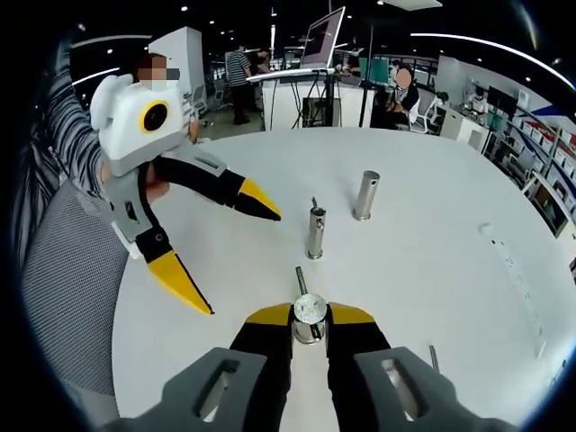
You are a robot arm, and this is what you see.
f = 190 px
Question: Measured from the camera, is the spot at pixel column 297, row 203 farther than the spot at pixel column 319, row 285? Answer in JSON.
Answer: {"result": true}

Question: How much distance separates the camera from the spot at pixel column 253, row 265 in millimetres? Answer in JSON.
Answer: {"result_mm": 197}

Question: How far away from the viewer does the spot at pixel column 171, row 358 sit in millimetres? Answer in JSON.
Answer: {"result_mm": 116}

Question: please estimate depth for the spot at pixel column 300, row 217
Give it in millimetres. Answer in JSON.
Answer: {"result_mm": 249}

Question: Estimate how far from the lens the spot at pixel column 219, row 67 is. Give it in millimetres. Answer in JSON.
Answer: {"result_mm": 3002}

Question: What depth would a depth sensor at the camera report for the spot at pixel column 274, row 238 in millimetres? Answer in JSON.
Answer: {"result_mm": 225}

